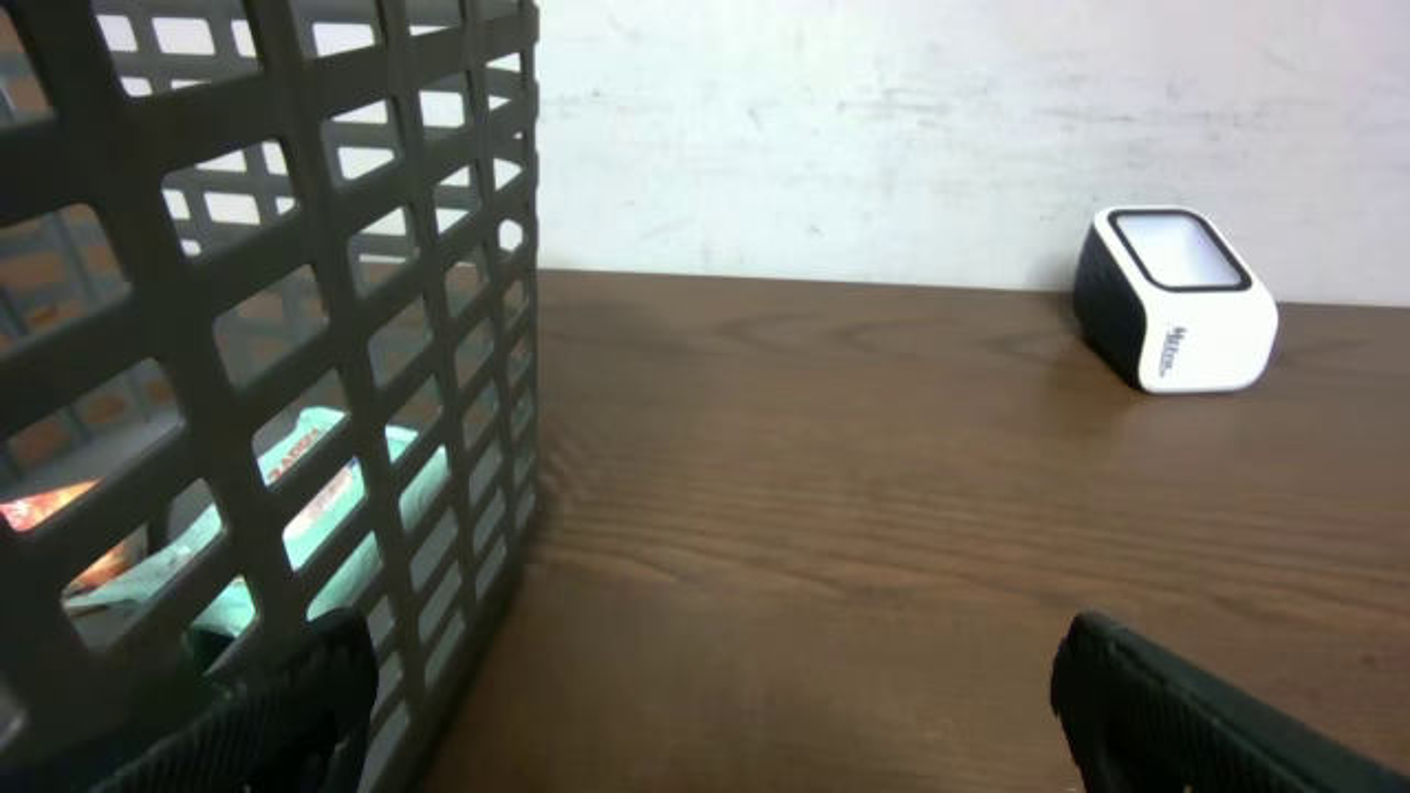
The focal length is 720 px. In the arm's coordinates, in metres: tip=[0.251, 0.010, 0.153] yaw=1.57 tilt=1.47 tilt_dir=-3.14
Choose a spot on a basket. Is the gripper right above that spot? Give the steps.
Basket: pixel (212, 452)
Where the gripper would land: below the picture
Offset right in the picture ≈ -0.076 m
Offset up in the picture ≈ 0.025 m
Picture right, in the arm's axes = (cos(yaw), sin(yaw)) = (cos(1.57), sin(1.57)) = (0.001, 1.000)
Picture up, in the arm's axes = (-sin(yaw), cos(yaw)) = (-1.000, 0.001)
Move = offset right × picture right + offset up × picture up = -0.076 × (0.001, 1.000) + 0.025 × (-1.000, 0.001) = (-0.025, -0.076) m
New position = tip + move = (0.251, 0.010) + (-0.025, -0.076) = (0.226, -0.066) m
Distance to move = √((-0.025)² + (-0.076)²) = 0.080 m
Lined up (within 0.02 m)? 0.080 ≥ 0.02, so no
